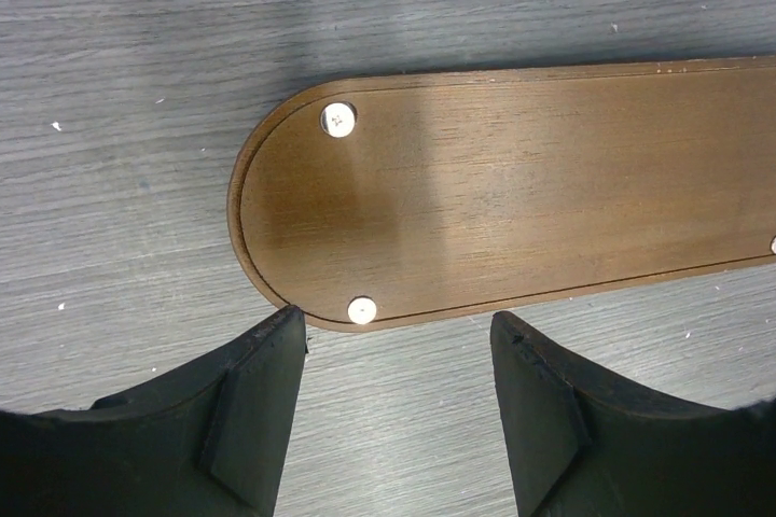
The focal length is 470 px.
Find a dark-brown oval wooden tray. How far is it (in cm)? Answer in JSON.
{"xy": [520, 187], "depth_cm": 18.9}
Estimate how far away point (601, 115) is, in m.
0.185
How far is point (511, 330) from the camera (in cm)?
12.0
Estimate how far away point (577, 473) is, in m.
0.076
